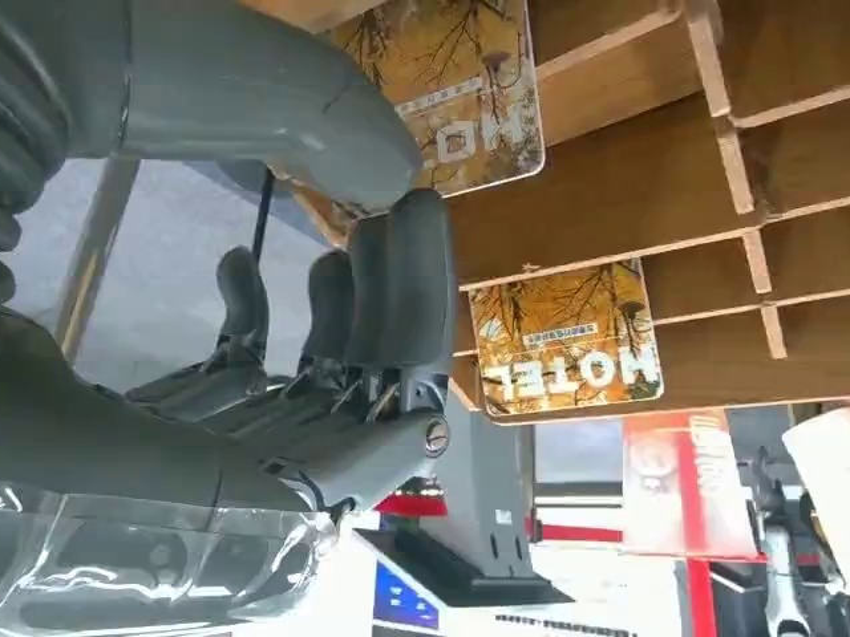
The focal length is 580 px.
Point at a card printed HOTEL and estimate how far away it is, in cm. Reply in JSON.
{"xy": [566, 339], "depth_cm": 17.4}
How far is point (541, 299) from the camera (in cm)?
17.9
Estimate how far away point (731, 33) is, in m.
0.126
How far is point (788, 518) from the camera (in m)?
1.780
